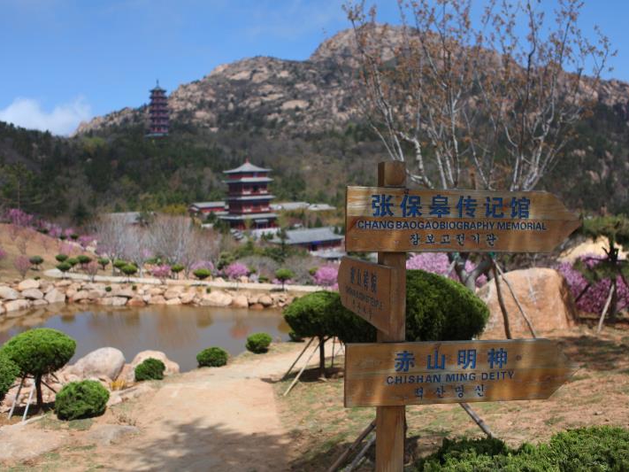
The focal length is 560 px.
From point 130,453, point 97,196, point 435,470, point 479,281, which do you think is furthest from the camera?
point 97,196

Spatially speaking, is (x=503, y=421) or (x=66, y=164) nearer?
(x=503, y=421)

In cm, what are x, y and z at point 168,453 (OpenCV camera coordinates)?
(-167, 249, 644)

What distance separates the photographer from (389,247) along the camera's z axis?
10.3 ft

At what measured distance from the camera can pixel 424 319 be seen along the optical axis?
5514mm

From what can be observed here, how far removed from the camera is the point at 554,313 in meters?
9.63

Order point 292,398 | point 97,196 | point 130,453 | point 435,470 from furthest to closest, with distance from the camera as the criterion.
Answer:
1. point 97,196
2. point 292,398
3. point 130,453
4. point 435,470

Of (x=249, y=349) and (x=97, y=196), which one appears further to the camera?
(x=97, y=196)

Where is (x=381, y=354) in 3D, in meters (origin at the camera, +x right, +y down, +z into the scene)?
(0.37, 0.66, 3.09)

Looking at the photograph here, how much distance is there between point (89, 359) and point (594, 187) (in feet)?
135

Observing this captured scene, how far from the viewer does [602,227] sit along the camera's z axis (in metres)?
9.59

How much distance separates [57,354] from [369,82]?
292 inches

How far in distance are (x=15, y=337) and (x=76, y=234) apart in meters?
32.7

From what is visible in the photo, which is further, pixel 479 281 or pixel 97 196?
pixel 97 196

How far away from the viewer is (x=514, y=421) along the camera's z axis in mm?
5379

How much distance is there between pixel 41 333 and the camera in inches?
347

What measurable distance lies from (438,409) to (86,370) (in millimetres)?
9147

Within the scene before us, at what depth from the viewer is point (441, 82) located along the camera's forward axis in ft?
34.8

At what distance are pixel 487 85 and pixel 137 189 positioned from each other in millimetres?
52955

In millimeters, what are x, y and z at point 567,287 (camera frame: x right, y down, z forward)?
(4566, 926, 10042)

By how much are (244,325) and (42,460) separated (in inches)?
592

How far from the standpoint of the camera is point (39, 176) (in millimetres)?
51551

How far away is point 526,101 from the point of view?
9923mm
